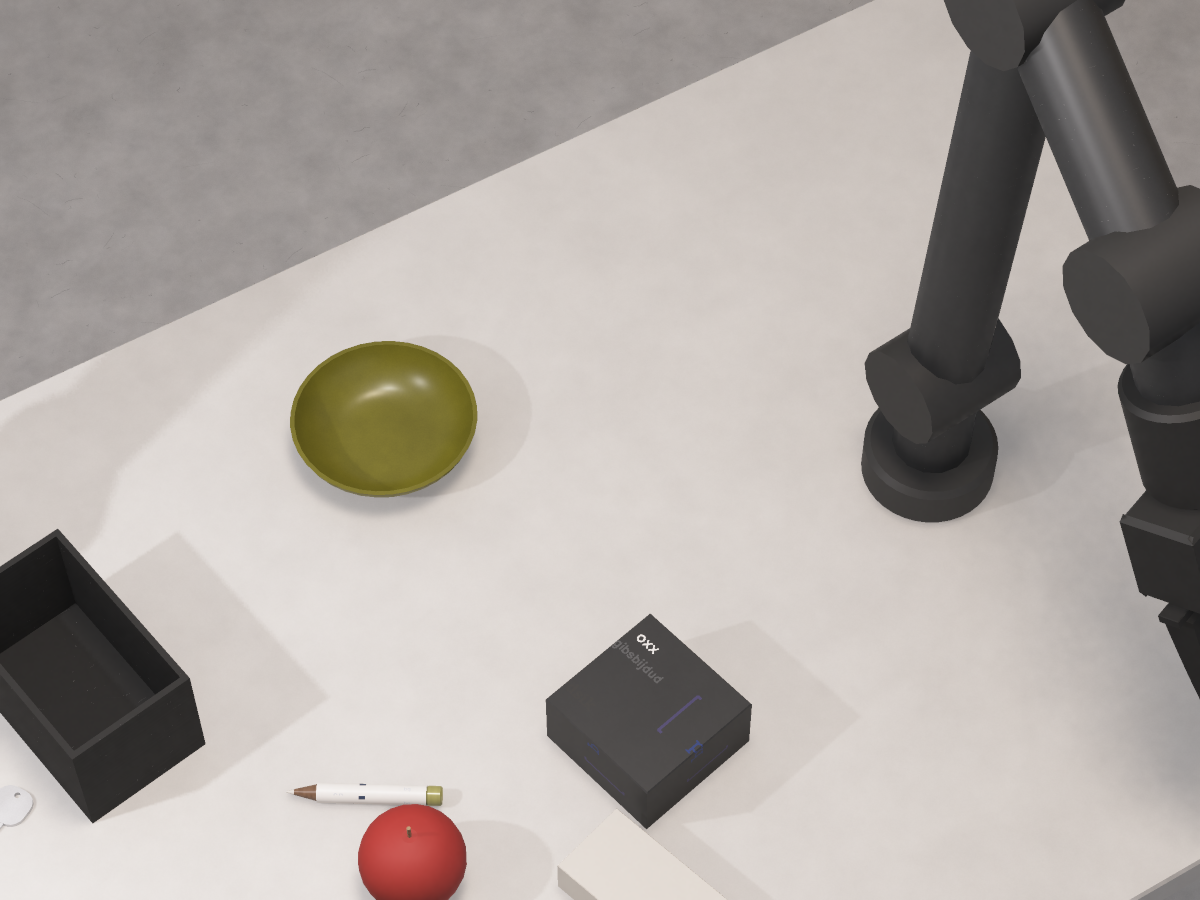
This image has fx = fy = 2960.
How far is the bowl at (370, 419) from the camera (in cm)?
197.3
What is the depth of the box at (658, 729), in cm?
183.4
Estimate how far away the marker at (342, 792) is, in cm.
185.2
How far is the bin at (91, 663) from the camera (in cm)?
193.1
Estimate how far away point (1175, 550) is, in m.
1.614
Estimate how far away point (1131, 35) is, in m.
3.309
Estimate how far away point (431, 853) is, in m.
1.764
